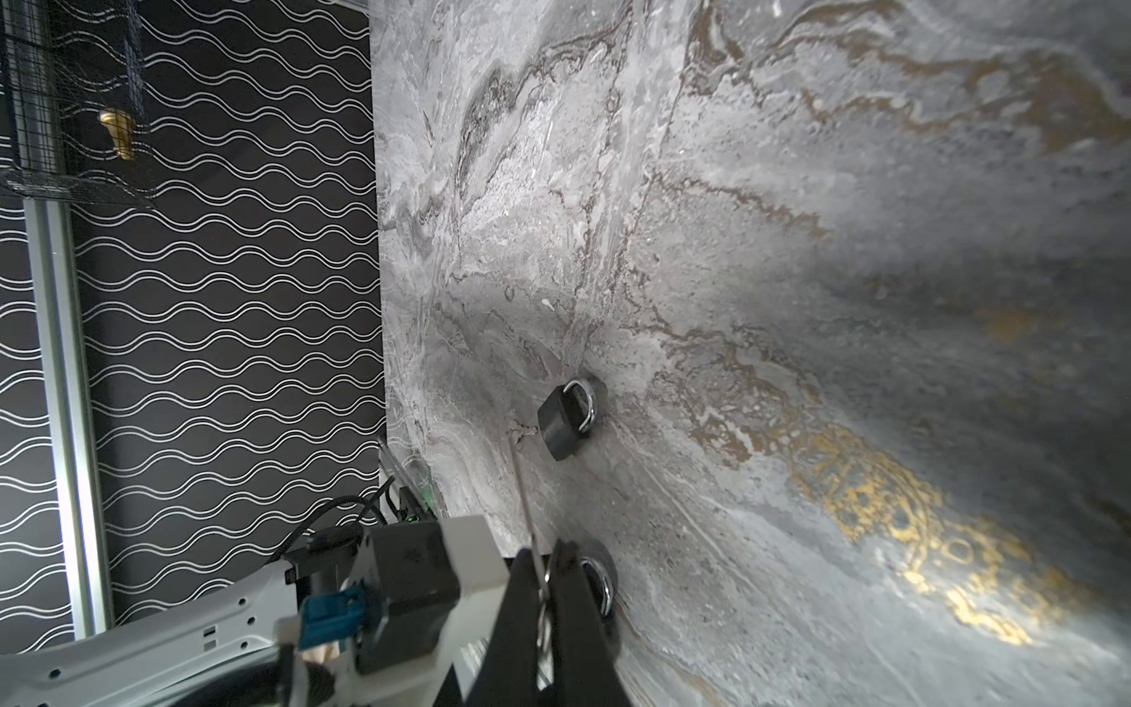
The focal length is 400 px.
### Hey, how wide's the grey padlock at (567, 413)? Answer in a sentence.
A gripper closing on the grey padlock at (567, 413) needs an opening of about 1.2 inches.

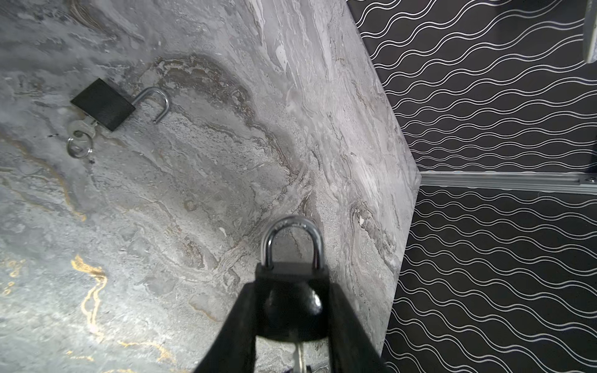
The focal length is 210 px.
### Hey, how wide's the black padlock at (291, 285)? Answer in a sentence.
A gripper closing on the black padlock at (291, 285) needs an opening of about 1.2 inches.

